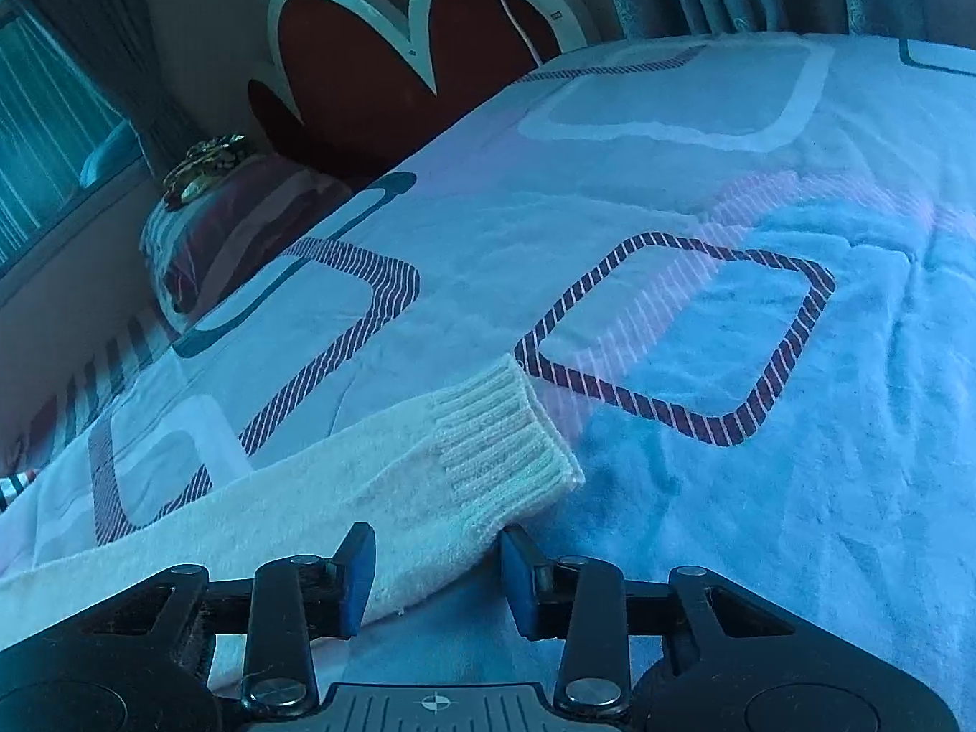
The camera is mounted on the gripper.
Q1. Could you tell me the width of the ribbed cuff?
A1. 41 mm.

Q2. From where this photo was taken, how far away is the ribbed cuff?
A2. 181 mm.

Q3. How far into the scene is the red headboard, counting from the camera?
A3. 1096 mm.

